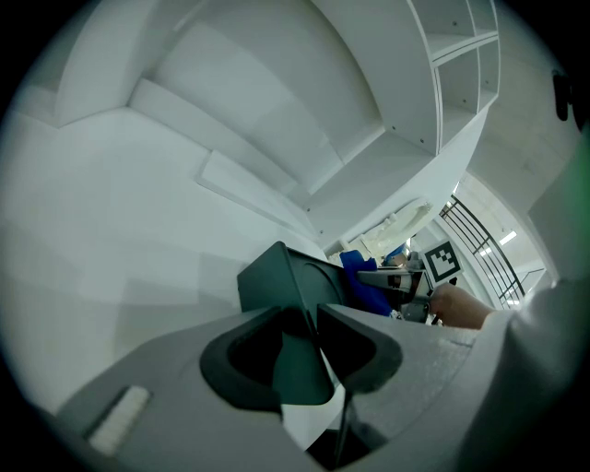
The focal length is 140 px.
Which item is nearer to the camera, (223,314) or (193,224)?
(223,314)

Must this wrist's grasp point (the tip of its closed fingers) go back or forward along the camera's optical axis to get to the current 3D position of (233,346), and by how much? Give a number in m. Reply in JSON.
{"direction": "back", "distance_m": 0.061}

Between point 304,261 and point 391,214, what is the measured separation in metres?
1.08

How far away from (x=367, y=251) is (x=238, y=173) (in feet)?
3.28

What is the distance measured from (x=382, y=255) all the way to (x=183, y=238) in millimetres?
1598

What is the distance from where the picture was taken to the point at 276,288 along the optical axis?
0.429ft

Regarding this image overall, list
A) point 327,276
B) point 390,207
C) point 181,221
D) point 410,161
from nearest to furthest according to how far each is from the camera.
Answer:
point 181,221 → point 327,276 → point 410,161 → point 390,207

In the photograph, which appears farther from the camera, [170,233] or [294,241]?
[294,241]

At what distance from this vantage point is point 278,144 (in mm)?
402

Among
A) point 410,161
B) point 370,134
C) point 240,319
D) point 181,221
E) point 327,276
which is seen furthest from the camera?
point 370,134

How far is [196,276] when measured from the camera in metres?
0.13

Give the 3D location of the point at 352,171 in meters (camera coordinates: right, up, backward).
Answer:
(0.218, 0.252, -0.487)

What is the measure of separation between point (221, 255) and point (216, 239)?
27 mm

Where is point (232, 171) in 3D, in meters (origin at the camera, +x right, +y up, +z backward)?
(-0.161, 0.169, -0.319)

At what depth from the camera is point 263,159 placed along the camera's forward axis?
1.302ft

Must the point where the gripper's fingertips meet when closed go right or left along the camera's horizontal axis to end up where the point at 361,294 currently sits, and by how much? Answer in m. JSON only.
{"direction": "right", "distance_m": 0.116}

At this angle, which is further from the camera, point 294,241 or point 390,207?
point 390,207

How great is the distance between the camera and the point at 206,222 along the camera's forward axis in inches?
7.17

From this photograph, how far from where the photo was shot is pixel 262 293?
0.444 ft

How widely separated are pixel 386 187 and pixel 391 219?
28.31 inches

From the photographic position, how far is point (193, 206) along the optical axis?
176 mm

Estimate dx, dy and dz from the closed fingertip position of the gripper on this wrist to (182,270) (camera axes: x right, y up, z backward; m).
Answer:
(-0.125, 0.019, -0.008)

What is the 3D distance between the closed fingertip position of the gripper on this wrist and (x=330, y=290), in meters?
0.09

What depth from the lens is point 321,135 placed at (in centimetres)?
41.8

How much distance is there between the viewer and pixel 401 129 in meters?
0.35

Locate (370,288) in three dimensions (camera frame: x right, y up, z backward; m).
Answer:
(0.140, -0.096, -0.237)

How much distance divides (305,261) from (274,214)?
204 mm
